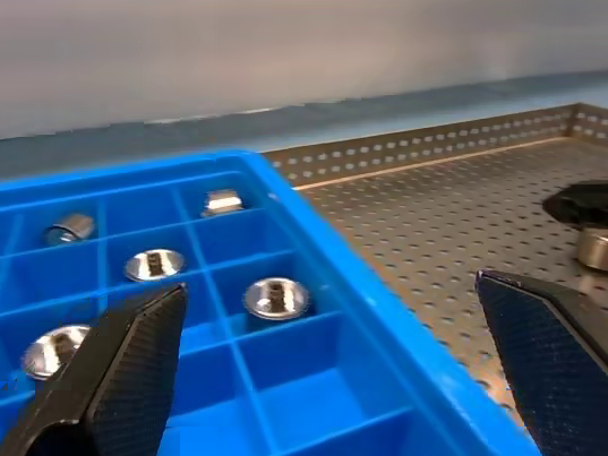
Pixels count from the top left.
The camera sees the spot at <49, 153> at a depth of 47.7 centimetres.
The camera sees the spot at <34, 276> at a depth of 23.9 centimetres.
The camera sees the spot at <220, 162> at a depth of 32.0 centimetres.
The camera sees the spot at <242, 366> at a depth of 17.8 centimetres.
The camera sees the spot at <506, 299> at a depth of 9.2 centimetres.
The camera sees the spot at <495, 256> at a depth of 33.5 centimetres.
